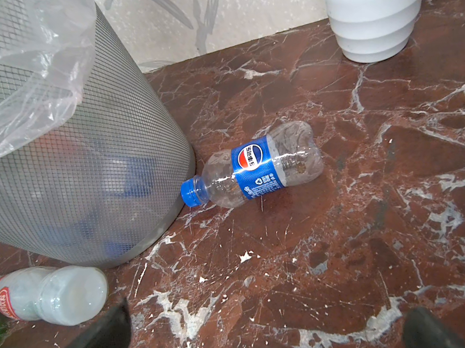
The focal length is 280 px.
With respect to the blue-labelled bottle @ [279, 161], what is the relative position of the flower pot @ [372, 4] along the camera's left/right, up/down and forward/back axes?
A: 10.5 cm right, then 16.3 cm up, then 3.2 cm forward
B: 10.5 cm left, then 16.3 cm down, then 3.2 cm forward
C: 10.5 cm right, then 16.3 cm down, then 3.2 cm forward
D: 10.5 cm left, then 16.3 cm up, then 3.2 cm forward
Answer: A
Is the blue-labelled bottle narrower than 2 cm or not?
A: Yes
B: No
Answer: B
